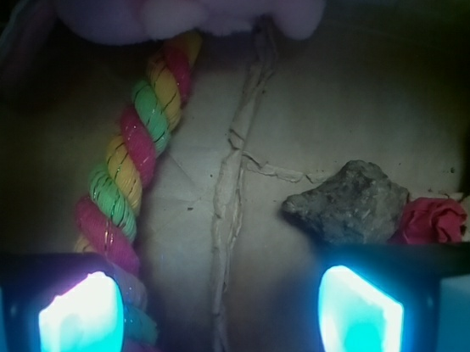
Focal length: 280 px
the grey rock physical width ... 1 in
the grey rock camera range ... 4 in
